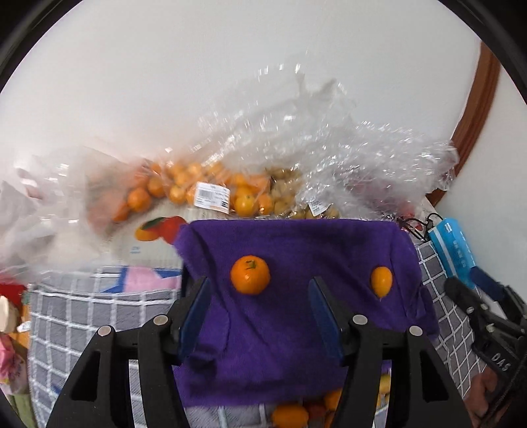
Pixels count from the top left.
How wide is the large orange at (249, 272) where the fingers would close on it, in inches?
roughly 1.7 inches
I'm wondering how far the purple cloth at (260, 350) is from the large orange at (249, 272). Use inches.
roughly 3.4 inches
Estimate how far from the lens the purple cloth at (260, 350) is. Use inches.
roughly 7.3 inches
